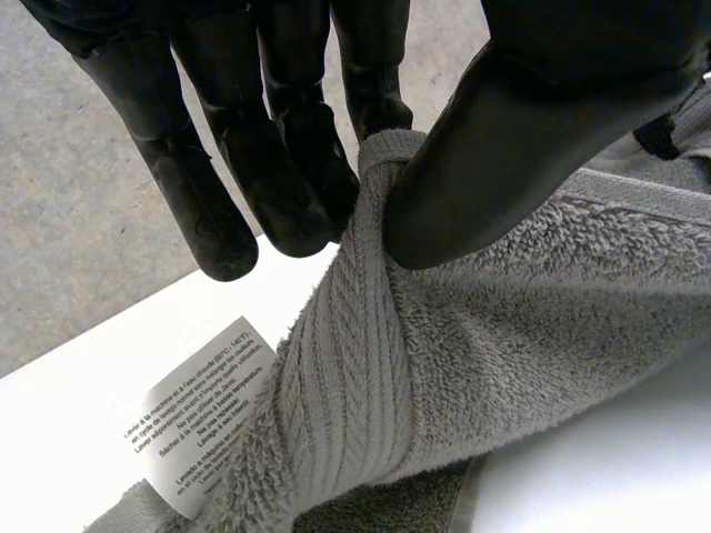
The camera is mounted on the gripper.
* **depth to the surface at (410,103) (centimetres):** 83
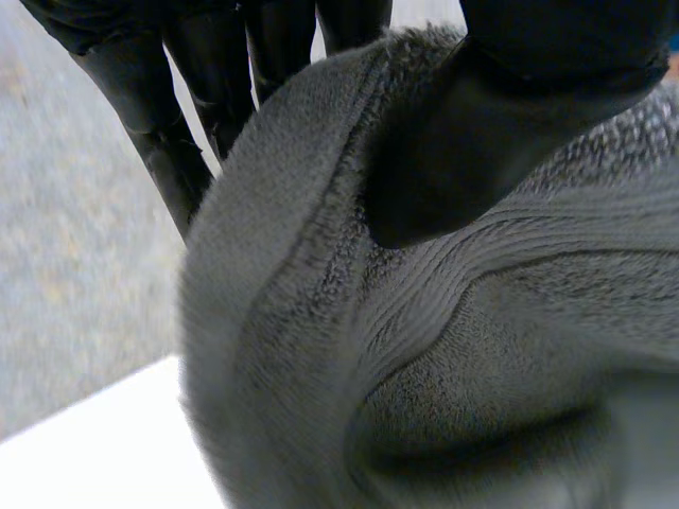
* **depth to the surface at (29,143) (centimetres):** 51
